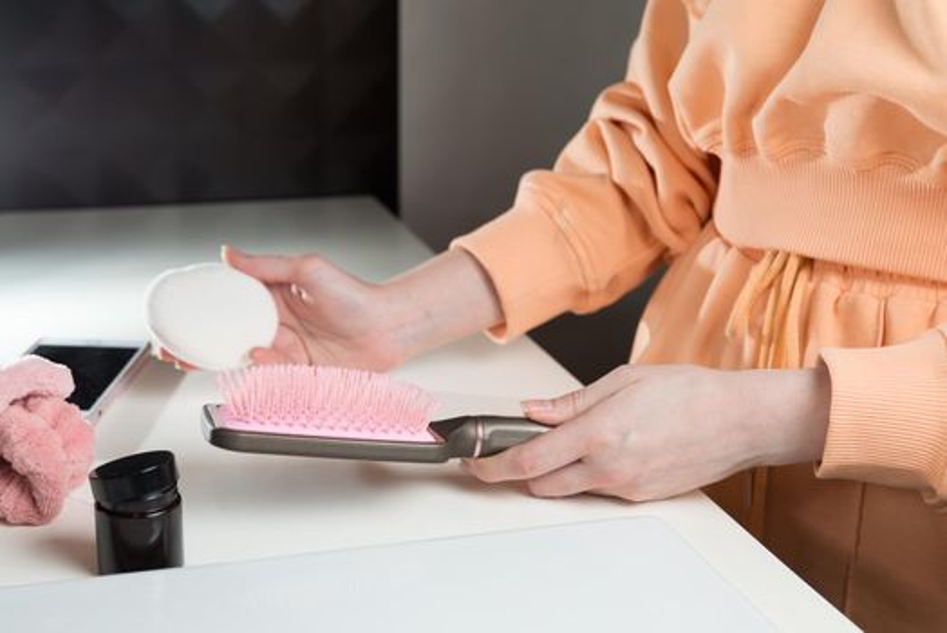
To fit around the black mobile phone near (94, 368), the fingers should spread 7 centimetres.
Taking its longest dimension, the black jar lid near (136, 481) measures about 4 centimetres.
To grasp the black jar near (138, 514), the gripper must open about 4 centimetres.
